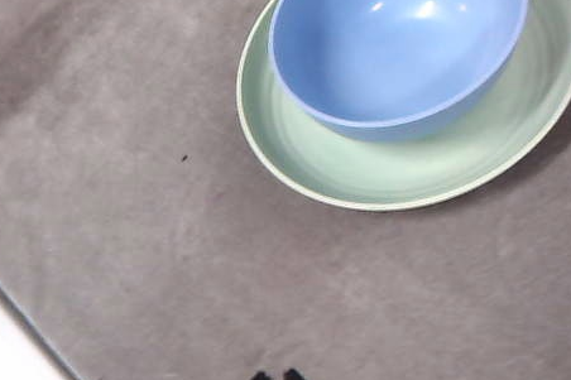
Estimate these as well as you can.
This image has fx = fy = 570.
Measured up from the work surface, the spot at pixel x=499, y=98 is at 1.9cm.
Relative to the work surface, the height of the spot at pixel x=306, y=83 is 3.2cm.
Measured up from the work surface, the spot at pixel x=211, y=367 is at 0.0cm.
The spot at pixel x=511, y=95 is 1.8cm above the work surface.
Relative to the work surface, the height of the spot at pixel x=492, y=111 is 1.8cm.
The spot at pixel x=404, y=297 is 0.0cm above the work surface.
